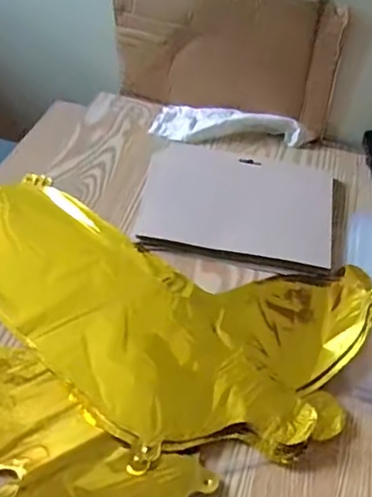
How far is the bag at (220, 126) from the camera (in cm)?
71.3
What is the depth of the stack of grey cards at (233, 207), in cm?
60.8
